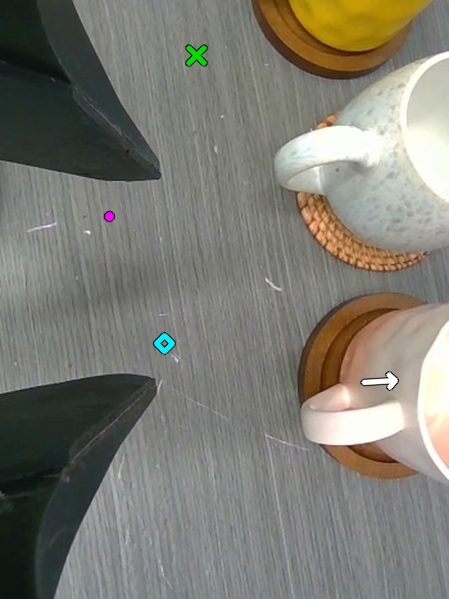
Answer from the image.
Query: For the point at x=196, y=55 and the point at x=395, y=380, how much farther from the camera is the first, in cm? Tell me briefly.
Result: From the camera, the point at x=196, y=55 is more distant than the point at x=395, y=380 by 7cm.
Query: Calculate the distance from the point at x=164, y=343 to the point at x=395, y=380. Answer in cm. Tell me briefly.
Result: The direct distance between the point at x=164, y=343 and the point at x=395, y=380 works out to 12cm.
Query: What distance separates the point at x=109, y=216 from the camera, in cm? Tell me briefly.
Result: The distance from the camera to the point at x=109, y=216 is 28cm.
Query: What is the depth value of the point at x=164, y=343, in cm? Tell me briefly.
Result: The distance between the lens and the point at x=164, y=343 is 29cm.
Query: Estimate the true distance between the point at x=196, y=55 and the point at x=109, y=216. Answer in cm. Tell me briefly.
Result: The point at x=196, y=55 and the point at x=109, y=216 are 11cm apart.
